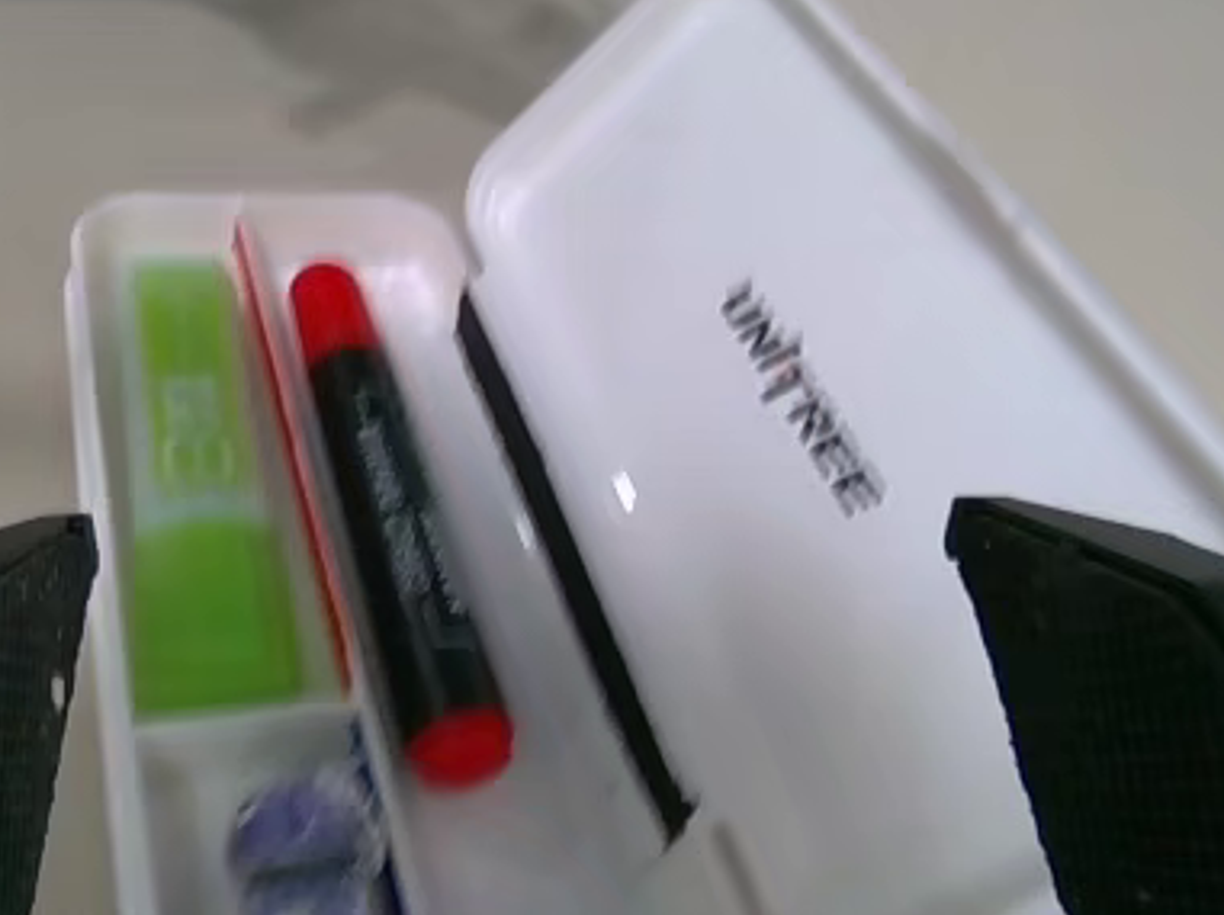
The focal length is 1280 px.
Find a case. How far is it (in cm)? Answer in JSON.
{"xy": [740, 319], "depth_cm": 21.8}
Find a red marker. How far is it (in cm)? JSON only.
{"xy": [448, 711], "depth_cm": 19.8}
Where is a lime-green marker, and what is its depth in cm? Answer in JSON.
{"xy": [210, 589], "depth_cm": 21.7}
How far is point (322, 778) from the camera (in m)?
0.20
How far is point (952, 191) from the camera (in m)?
0.19
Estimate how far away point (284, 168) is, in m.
0.32
